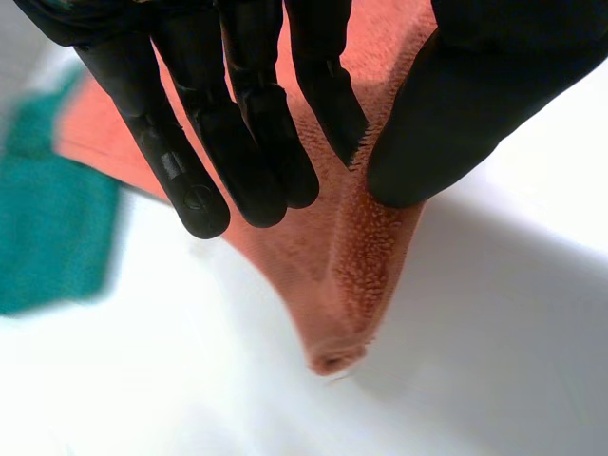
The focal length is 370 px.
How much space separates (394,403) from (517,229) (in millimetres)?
123

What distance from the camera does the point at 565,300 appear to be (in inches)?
7.82

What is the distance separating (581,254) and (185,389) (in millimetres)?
258

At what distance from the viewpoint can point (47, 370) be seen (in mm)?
300

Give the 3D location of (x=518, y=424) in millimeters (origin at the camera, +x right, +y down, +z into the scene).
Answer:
(110, 99, 190)

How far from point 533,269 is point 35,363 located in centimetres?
37.5

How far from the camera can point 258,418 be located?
233 mm

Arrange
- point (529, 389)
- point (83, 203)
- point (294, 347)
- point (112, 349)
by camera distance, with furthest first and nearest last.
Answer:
point (83, 203), point (112, 349), point (294, 347), point (529, 389)

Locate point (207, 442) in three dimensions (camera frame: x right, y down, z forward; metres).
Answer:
(-0.063, 0.136, 0.239)

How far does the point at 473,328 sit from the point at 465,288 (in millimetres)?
23

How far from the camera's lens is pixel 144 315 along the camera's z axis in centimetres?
28.2

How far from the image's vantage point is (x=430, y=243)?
0.750 ft

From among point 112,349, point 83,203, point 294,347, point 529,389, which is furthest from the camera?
point 83,203

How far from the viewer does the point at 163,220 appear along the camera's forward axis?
0.988 feet

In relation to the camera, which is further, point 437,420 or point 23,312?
point 23,312

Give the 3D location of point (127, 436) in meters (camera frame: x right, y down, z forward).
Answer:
(-0.124, 0.144, 0.258)

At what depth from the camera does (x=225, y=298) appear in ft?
0.864

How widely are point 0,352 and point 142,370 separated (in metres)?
0.156

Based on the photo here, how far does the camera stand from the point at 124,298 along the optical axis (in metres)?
0.293

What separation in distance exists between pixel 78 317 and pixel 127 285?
2.12 inches

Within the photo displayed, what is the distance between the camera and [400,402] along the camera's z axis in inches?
8.26

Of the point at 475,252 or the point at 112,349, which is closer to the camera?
the point at 475,252

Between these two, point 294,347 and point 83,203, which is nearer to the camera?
point 294,347
